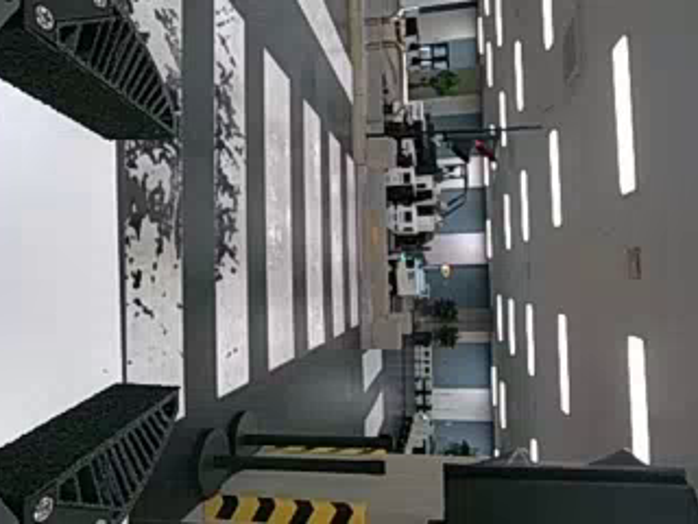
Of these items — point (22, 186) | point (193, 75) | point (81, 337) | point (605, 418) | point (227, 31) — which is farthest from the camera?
point (605, 418)

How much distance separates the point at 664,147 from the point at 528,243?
5.00 metres

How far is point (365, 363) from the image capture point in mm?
6768

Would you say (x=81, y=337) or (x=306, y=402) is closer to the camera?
(x=81, y=337)

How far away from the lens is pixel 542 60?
6645 mm

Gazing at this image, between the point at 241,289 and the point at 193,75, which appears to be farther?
the point at 241,289

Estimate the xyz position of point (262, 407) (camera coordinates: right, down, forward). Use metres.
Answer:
(-0.555, 0.937, 3.060)

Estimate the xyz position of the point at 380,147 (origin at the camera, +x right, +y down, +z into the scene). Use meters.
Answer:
(0.449, -1.628, 6.727)

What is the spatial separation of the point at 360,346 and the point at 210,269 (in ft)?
14.21

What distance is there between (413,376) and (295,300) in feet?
33.87

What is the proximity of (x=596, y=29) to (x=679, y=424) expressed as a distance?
3.57 metres

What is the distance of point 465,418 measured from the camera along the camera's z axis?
1339.2cm

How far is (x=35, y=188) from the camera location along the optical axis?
525 mm

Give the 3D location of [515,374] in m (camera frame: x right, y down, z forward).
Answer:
(3.424, 2.310, 9.690)

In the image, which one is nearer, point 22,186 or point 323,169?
point 22,186

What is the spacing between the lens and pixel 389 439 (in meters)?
2.59

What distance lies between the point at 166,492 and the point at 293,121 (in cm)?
286.1

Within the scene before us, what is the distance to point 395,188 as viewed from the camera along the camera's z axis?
910.4 cm

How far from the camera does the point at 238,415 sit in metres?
2.71

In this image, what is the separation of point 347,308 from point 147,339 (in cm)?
393.7

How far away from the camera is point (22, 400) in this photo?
500 millimetres

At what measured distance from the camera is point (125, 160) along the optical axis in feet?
5.93

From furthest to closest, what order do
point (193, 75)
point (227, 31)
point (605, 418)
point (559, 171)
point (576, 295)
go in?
point (559, 171) → point (576, 295) → point (605, 418) → point (227, 31) → point (193, 75)
